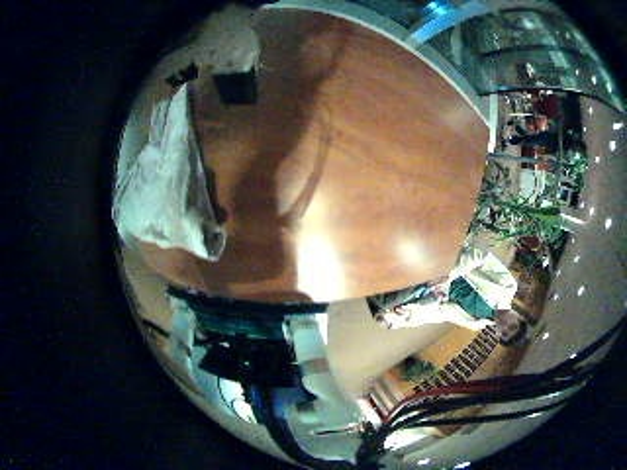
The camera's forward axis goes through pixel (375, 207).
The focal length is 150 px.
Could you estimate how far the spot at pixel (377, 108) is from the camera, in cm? around 24.2 centimetres
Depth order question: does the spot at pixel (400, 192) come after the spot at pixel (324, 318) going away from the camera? no
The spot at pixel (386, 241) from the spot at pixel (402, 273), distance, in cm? around 13.1 centimetres
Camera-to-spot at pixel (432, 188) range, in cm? around 35.6 centimetres
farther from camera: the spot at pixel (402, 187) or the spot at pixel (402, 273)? the spot at pixel (402, 273)
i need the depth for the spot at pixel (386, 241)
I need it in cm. around 33.2 centimetres
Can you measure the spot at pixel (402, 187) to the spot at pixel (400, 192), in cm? around 1.3 centimetres
